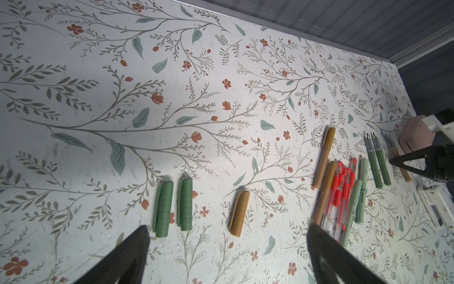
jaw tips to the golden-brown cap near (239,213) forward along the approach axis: 4 in
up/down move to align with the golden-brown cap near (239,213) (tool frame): down by 4 in
